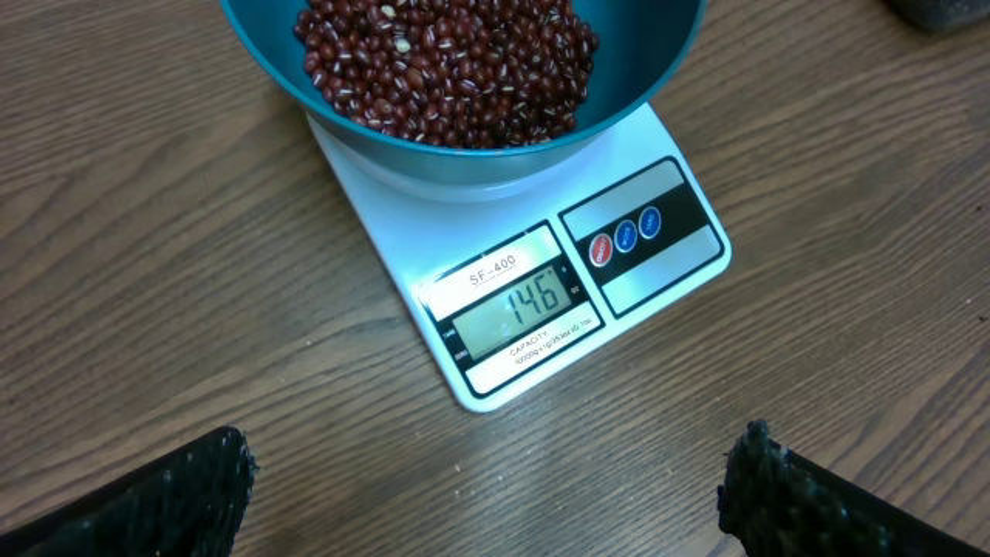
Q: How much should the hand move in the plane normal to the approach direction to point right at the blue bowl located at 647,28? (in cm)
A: 6.1 centimeters right, then 7.5 centimeters up
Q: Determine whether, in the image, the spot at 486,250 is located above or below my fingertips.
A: Above
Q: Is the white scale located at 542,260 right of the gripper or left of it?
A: Right
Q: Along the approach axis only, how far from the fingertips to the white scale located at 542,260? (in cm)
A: 13.8 centimeters
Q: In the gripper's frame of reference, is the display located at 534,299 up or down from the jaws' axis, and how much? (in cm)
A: 3.4 centimeters down
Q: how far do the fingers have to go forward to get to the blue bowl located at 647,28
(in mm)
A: 157 millimeters
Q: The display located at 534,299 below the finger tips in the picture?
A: No
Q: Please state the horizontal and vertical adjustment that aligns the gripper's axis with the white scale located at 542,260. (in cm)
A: 2.1 centimeters right, then 2.0 centimeters down
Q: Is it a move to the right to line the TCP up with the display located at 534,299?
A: Yes
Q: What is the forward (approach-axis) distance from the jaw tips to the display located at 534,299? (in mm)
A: 128 millimeters
